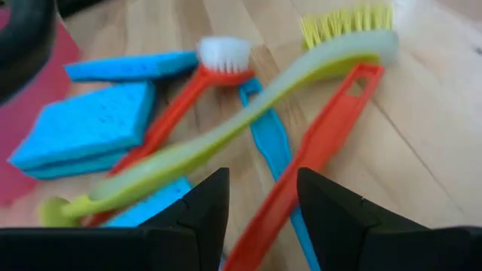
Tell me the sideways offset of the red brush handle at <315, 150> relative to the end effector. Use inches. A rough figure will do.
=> 1 inch to the right, approximately.
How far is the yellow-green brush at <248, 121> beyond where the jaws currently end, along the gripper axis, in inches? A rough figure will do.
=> Looks like 2 inches.
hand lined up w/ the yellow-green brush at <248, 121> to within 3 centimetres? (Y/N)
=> Y
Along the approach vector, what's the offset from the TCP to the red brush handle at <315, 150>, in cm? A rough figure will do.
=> 2 centimetres more.
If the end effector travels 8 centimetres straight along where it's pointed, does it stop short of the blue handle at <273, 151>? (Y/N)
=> N
